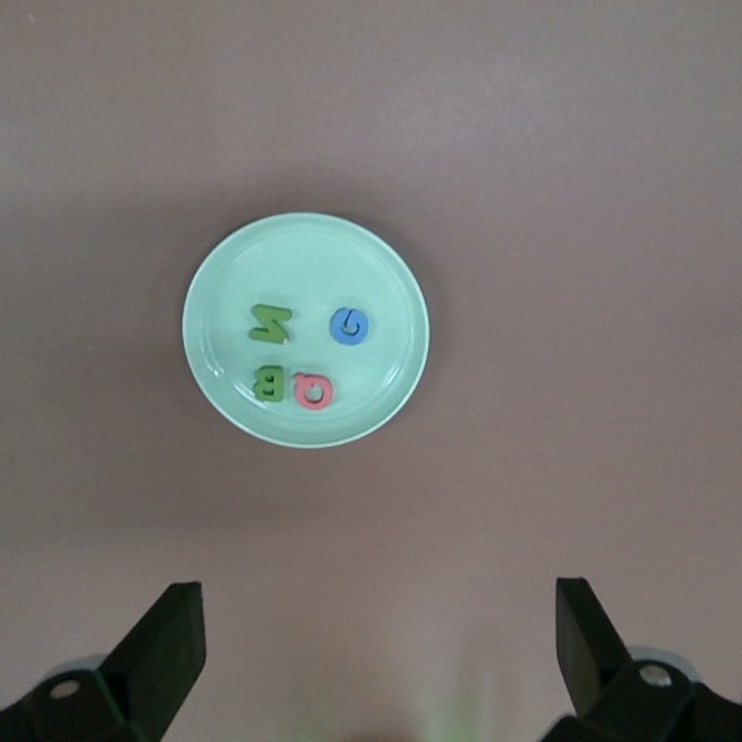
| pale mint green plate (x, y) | (309, 255) |
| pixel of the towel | no towel visible |
